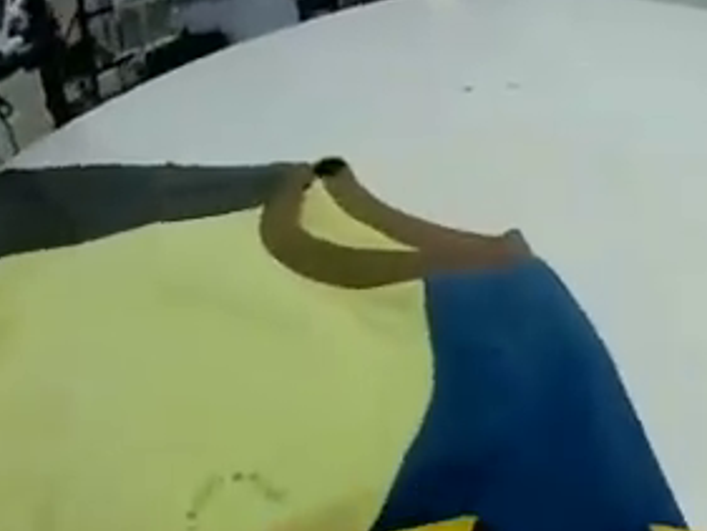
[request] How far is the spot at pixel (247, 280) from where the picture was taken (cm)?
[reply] Approximately 22 cm
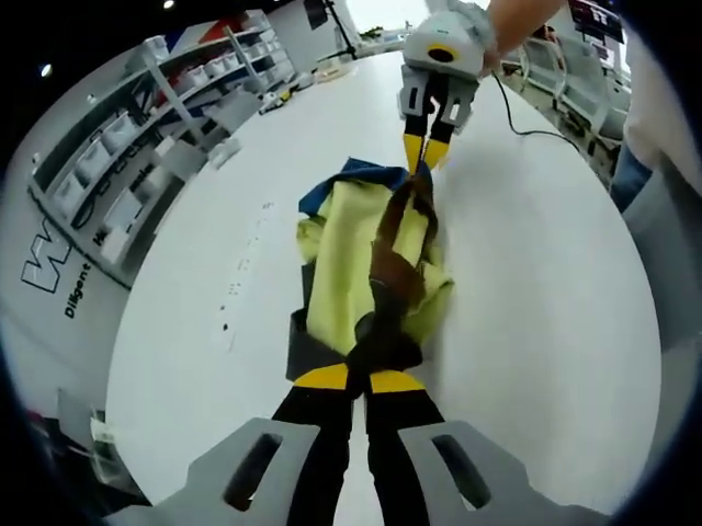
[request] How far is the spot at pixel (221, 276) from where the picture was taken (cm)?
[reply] Approximately 34 cm
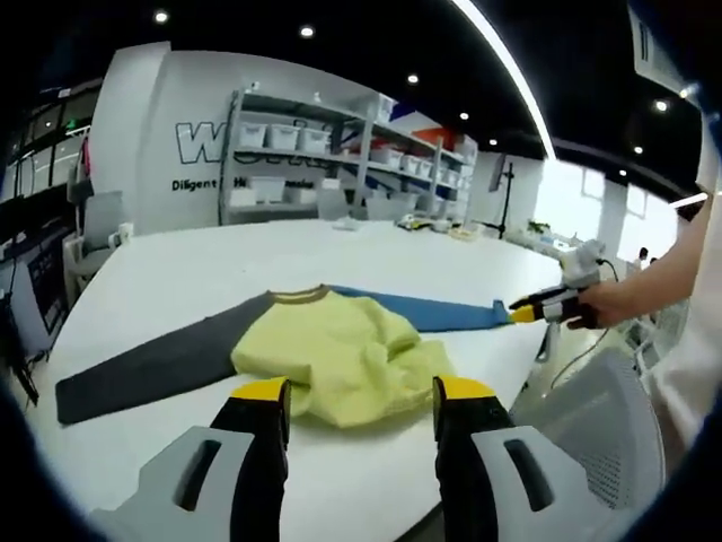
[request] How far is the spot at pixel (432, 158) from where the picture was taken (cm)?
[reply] Approximately 407 cm
